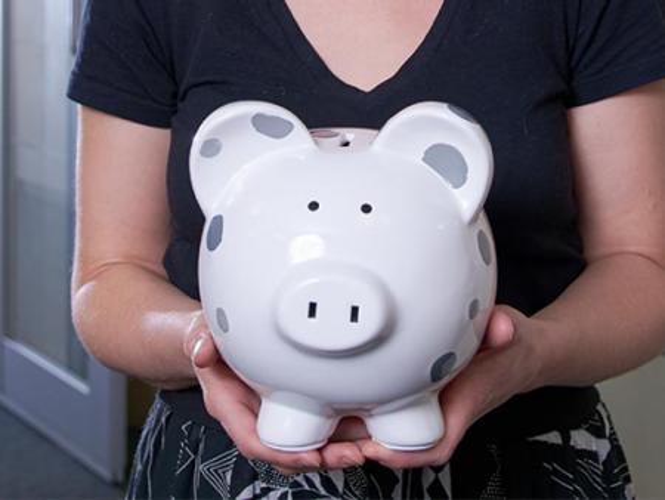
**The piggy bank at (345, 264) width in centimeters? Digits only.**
18.1

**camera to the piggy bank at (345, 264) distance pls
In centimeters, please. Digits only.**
95.9

